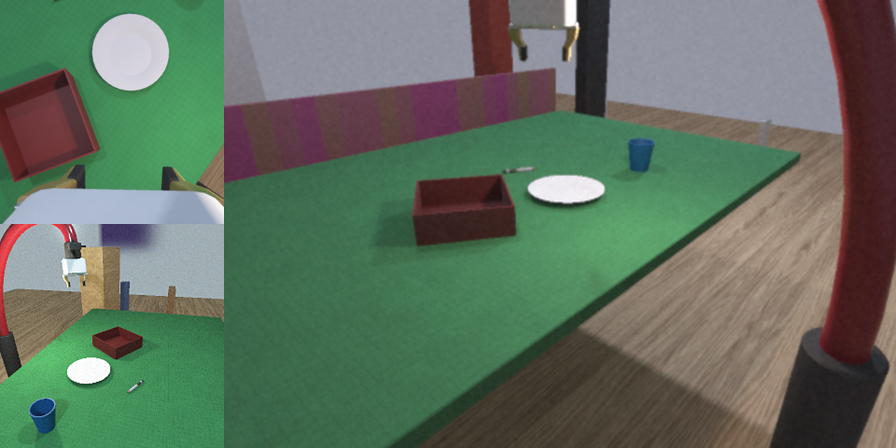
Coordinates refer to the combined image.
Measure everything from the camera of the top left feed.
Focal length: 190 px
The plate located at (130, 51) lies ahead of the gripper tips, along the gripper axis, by 13.5 in.
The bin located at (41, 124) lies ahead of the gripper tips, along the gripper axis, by 12.2 in.
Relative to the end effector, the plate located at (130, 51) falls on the right.
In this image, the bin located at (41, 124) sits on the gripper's left.
